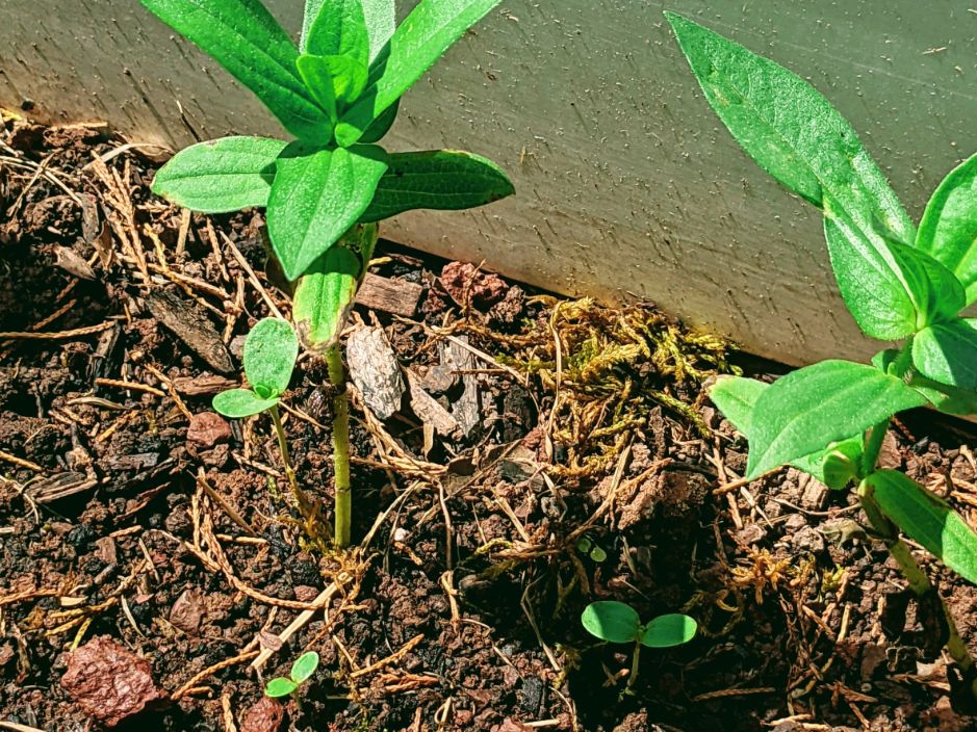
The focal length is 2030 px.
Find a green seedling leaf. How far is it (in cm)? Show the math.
Position in the image: (810, 166)
Opposite edges: (676, 14), (913, 330)
Size in pixels = √((913 - 676)² + (330 - 14)²) = 395 px
Real size ≈ 6.9 cm
Depth = focal length × real size / size in pixels = 2030 × 6.9 / 395 = 35.5 cm
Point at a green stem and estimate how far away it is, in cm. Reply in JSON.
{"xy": [949, 643], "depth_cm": 40.2}
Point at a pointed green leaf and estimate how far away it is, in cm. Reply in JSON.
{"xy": [229, 33], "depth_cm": 35.6}
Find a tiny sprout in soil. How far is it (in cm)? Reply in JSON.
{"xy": [324, 125], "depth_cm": 36.3}
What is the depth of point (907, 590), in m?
0.433
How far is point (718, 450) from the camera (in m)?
0.453
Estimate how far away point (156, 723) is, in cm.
40.6
